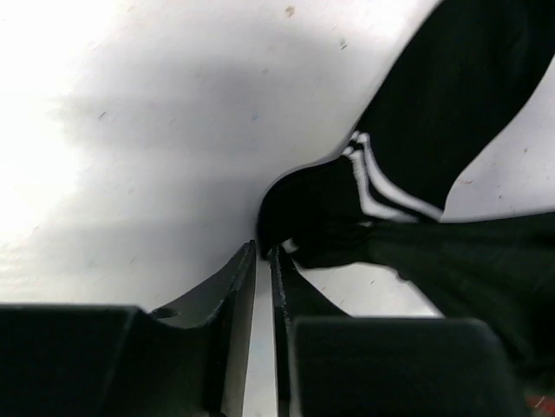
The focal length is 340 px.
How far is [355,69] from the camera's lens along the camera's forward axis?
14.3 centimetres

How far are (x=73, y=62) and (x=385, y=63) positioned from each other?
0.395ft

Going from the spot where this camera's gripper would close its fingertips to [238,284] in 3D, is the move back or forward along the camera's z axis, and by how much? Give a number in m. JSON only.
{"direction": "back", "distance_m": 0.041}

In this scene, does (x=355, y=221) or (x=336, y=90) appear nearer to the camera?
(x=336, y=90)

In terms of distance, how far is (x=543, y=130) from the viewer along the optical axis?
0.209m

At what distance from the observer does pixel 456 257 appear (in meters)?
0.132

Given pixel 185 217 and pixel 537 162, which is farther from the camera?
pixel 537 162

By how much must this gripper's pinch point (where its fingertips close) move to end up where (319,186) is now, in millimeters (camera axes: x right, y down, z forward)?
(25, -29, 4)

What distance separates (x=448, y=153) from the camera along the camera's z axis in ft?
0.581

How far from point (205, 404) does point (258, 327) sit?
0.323 ft

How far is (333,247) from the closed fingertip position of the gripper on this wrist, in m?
0.036

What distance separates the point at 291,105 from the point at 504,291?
0.108 meters

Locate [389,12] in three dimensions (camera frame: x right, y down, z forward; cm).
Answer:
(4.7, -8.2, 14.0)

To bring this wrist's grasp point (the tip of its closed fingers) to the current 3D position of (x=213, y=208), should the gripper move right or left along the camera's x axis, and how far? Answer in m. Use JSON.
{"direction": "left", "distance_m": 0.020}

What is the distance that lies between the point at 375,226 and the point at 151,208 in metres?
0.106

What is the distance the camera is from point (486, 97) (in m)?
0.174

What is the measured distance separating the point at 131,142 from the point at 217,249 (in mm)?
56

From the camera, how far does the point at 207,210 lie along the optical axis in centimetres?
13.8

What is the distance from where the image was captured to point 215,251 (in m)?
0.147

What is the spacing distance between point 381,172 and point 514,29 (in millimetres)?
96

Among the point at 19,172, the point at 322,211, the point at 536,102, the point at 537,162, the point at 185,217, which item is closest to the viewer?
the point at 19,172

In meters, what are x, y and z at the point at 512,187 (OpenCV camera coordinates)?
(0.153, -0.015, 0.217)

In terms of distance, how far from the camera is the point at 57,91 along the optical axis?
104 mm

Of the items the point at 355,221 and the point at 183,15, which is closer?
the point at 183,15

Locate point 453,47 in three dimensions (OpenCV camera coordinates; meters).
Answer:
(0.083, -0.076, 0.156)

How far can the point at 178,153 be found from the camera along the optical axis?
0.412 ft

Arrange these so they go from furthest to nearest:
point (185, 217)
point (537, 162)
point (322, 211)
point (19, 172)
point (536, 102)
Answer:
point (537, 162), point (536, 102), point (322, 211), point (185, 217), point (19, 172)
